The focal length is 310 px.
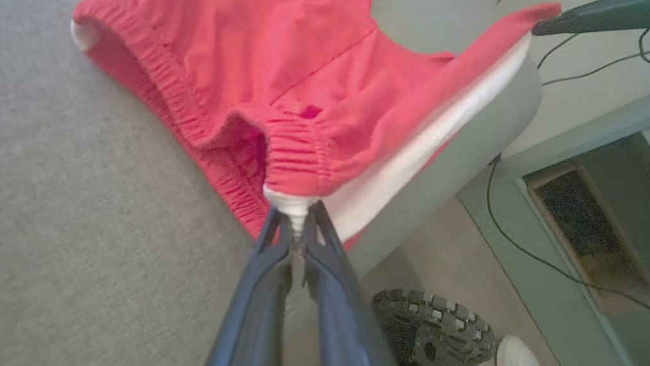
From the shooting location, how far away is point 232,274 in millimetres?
179

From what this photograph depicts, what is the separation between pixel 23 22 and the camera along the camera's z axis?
141mm

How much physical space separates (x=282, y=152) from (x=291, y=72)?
123 mm

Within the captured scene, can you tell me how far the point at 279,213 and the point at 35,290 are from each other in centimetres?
12.1

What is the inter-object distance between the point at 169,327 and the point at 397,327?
43.7 cm

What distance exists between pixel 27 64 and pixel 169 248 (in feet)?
0.381

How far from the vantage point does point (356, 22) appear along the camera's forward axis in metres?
0.263

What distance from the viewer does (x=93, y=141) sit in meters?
0.146

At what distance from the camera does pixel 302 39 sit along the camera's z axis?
217 mm

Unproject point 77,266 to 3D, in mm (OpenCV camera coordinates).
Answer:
(-114, 38, 133)

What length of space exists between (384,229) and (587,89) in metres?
0.872

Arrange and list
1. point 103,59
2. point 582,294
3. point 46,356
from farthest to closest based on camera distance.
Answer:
1. point 582,294
2. point 103,59
3. point 46,356

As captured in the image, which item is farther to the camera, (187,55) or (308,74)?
(308,74)

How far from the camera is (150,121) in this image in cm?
16.5

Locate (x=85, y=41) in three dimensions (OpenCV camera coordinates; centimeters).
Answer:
(-12.3, -7.3, 14.6)

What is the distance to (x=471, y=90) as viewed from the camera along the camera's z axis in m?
0.183

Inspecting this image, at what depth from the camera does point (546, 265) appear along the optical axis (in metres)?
0.889

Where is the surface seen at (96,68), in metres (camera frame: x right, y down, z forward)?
(-0.123, -0.062, 0.155)

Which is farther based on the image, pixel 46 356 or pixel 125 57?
pixel 125 57

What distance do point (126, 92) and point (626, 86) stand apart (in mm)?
1031

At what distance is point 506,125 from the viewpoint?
0.442m

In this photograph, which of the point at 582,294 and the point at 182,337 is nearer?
the point at 182,337

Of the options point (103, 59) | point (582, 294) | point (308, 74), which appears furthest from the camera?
point (582, 294)
